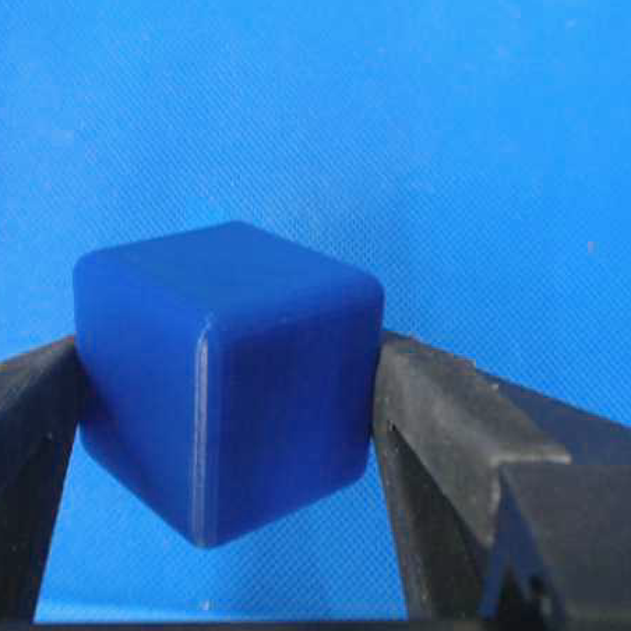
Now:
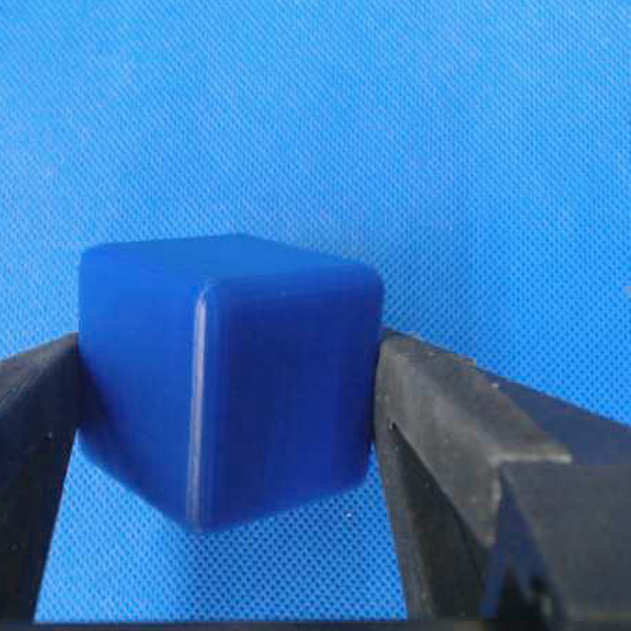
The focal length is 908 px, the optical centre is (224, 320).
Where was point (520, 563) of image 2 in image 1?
on the gripper
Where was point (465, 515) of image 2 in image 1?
on the gripper
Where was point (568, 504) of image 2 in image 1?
on the gripper
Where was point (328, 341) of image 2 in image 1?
moved
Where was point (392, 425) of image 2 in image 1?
on the gripper
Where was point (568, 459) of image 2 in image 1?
on the gripper
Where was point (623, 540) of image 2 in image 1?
on the gripper
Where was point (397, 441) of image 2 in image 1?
on the gripper
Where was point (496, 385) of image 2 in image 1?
on the gripper
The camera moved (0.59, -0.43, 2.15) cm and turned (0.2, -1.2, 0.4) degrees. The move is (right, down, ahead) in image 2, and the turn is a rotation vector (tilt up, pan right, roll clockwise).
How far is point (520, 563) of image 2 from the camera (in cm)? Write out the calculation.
In image 1: it moves with the camera, so can't triangulate
Depth by eye ≈ 8.6 cm
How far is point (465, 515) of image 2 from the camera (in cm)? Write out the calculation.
In image 1: it moves with the camera, so can't triangulate
Depth by eye ≈ 10.0 cm
